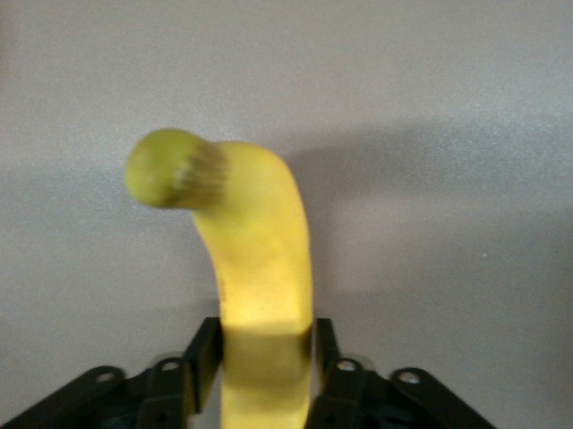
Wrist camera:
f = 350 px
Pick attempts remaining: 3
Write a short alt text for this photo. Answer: A yellow banana with a greenish tip stands between two black gripper fingers against a plain grey surface.
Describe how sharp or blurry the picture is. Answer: The picture is rather soft and blurry, with little fine detail.
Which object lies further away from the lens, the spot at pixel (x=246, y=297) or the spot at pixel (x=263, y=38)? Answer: the spot at pixel (x=263, y=38)
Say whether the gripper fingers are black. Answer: Yes, they are black.
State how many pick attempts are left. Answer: There are 3 pick attempts remaining.
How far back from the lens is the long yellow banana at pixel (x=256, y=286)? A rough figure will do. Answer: 132 millimetres
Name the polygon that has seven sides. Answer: A heptagon
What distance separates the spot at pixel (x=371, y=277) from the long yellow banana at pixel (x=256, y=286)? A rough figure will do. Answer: 64 millimetres
